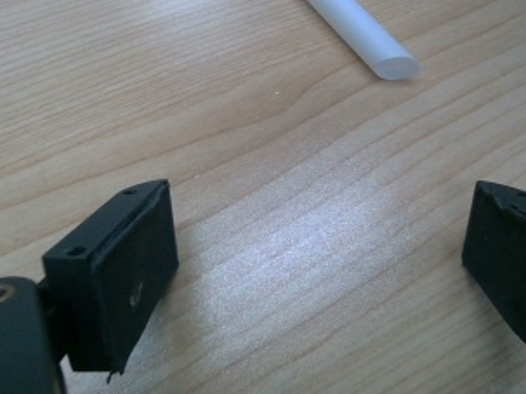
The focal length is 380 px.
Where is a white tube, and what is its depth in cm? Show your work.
Location: (393, 63)
Edges: (351, 47), (376, 23)
Size in the image = √((376 - 351)² + (47 - 23)²) = 35 px
True size ≈ 1.1 cm
Distance from the camera = focal length · true size / size in the image = 380 · 1.1 / 35 = 11.9 cm
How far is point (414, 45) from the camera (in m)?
0.14
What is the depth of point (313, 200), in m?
0.11
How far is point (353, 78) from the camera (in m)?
0.13
